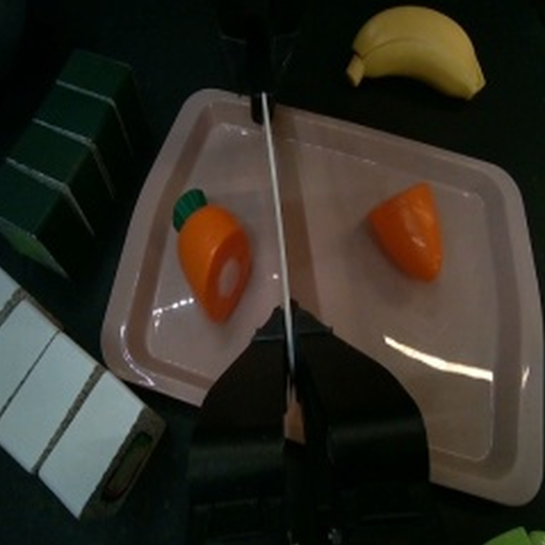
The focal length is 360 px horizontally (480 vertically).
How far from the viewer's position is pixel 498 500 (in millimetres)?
164

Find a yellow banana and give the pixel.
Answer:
(418, 49)

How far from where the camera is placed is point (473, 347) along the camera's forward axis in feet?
0.67

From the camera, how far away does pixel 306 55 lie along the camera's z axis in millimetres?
295

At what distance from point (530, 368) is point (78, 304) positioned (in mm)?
254

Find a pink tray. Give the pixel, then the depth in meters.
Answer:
[334, 140], 0.249 meters

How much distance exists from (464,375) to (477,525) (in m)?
0.06

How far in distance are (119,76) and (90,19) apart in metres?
0.13

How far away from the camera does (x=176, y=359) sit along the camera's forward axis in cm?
20.0

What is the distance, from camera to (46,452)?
0.14 meters

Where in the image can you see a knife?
[279,208]

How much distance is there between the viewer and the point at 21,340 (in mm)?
160

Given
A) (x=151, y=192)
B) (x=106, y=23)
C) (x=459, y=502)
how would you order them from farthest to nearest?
(x=106, y=23), (x=151, y=192), (x=459, y=502)

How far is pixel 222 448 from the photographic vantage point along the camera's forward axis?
7.2 cm

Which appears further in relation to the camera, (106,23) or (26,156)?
(106,23)

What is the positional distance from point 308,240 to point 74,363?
0.449 ft

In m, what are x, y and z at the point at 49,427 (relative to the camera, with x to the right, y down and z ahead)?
(-0.092, 0.048, 0.147)

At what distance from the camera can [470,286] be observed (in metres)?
0.22

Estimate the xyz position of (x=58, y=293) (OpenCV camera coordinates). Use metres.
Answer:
(-0.128, 0.009, 0.215)

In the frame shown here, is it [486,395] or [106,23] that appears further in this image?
[106,23]
